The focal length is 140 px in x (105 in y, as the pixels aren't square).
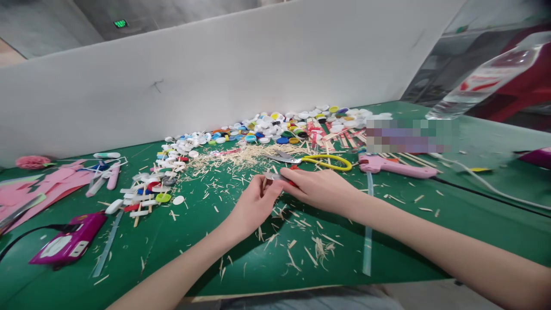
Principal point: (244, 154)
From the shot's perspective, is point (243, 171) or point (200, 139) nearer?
point (243, 171)

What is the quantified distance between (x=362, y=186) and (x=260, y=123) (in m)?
0.383

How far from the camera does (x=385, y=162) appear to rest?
286 mm

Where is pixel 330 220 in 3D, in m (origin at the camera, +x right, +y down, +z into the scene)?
(0.147, 0.149, 0.230)

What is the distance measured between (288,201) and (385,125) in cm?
56.0

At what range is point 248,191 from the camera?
0.741ft

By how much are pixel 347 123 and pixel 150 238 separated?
2.150 feet

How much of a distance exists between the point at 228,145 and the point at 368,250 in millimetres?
449

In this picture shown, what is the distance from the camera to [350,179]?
292 millimetres

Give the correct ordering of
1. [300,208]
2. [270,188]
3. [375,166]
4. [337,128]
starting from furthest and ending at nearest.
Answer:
[337,128]
[375,166]
[300,208]
[270,188]

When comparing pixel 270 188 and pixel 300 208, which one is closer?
pixel 270 188

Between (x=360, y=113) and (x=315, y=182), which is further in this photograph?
(x=360, y=113)

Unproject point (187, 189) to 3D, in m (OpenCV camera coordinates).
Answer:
(-0.146, 0.117, 0.348)

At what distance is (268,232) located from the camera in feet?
0.752

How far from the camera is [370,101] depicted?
563mm

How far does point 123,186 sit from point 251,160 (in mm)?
398

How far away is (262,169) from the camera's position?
1.193 ft

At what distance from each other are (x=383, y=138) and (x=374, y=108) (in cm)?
16.8

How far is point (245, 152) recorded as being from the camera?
433 millimetres

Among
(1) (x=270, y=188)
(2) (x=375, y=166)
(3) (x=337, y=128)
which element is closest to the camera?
(1) (x=270, y=188)

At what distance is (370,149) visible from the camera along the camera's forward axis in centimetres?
53.9

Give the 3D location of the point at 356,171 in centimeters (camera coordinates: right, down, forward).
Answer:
(25.4, 4.9, 30.8)

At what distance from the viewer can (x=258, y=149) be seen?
1.430 ft
